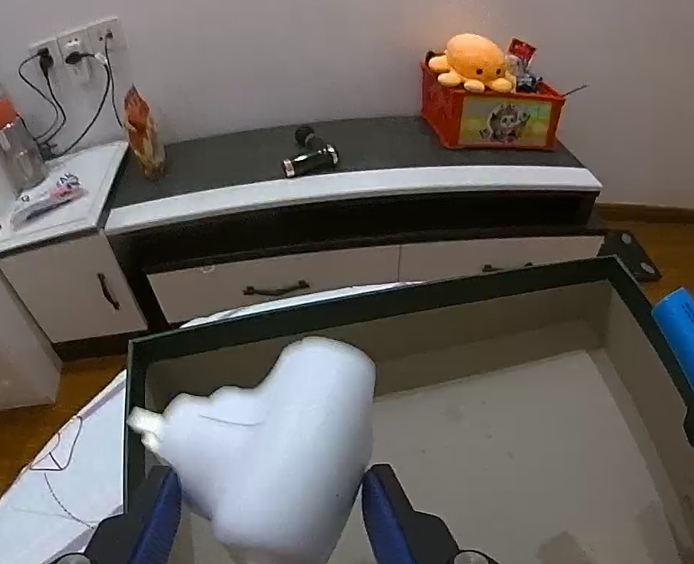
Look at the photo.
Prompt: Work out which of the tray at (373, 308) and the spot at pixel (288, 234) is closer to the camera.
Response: the tray at (373, 308)

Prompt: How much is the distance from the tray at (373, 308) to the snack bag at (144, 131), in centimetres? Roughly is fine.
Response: about 93 centimetres

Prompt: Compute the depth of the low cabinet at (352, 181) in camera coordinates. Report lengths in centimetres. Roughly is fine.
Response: about 97 centimetres

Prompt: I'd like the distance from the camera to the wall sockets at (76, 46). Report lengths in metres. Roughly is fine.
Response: about 0.89 metres

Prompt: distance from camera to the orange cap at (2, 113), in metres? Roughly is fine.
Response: about 0.84 metres

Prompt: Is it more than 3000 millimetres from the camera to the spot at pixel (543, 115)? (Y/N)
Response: N

